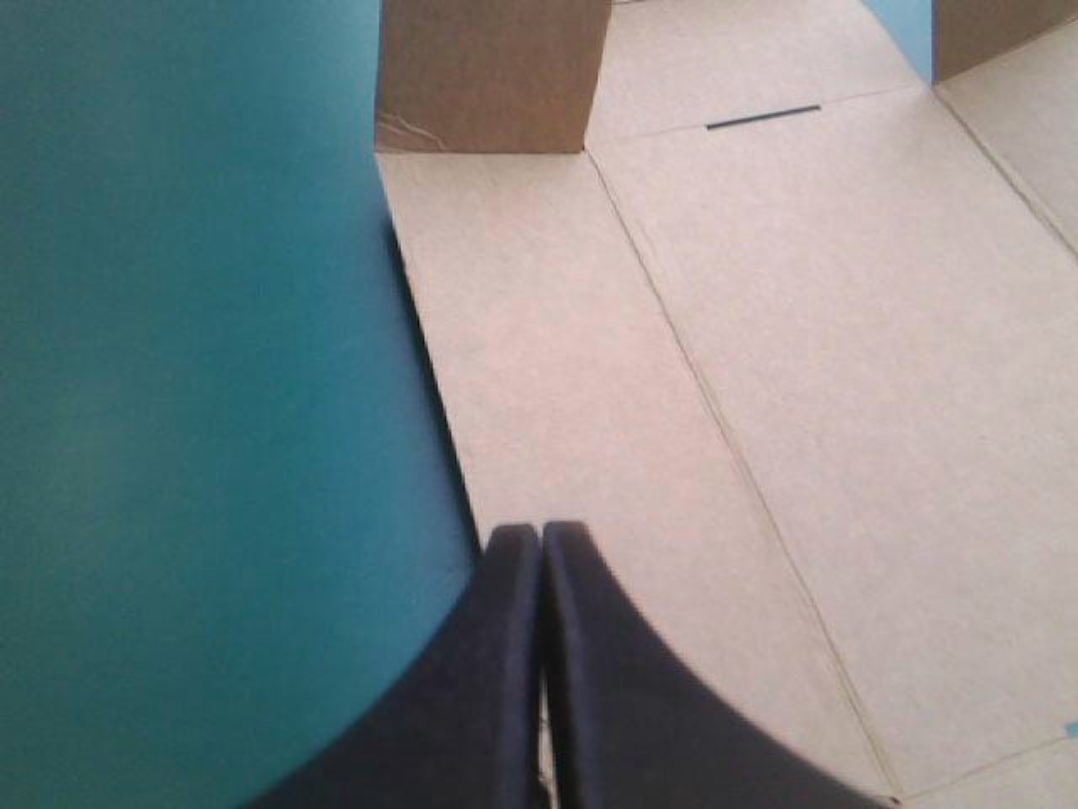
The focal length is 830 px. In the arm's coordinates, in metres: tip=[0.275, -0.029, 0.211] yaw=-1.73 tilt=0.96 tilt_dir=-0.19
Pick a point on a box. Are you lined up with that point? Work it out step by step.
Box: at (760, 339)
Spot straight below the gripper: (523, 741)
Offset right in the picture ≈ 0.085 m
Offset up in the picture ≈ 0.128 m
Picture right, in the arm's axes = (cos(yaw), sin(yaw)) = (cos(-1.73), sin(-1.73)) = (-0.159, -0.987)
Picture up, in the arm's axes = (-sin(yaw), cos(yaw)) = (0.987, -0.159)
Move = offset right × picture right + offset up × picture up = 0.085 × (-0.159, -0.987) + 0.128 × (0.987, -0.159) = (0.113, -0.104) m
New position = tip + move = (0.275, -0.029) + (0.113, -0.104) = (0.388, -0.133) m
Length of the move = √(0.113² + (-0.104)²) = 0.154 m
Lined up (within 0.02 m)? 0.154 ≥ 0.02, so no
